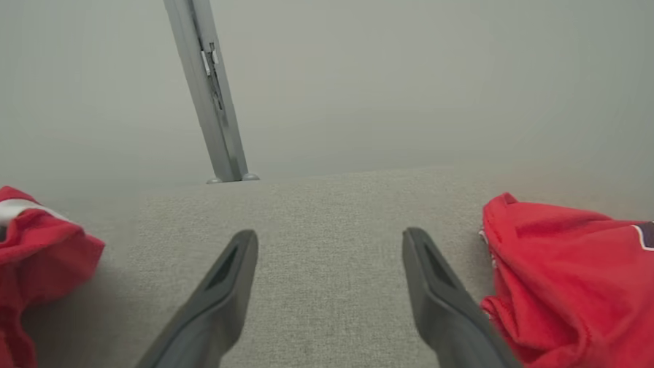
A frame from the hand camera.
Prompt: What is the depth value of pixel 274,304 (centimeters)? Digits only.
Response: 25.9

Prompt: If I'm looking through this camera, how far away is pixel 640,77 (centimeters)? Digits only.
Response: 64.8

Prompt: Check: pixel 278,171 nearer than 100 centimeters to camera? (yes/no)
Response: yes

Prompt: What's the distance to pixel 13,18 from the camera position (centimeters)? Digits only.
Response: 64.2

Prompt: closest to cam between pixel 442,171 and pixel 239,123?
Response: pixel 442,171

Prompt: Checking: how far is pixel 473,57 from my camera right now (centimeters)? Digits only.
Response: 65.4

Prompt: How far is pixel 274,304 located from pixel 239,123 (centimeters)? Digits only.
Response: 54.8

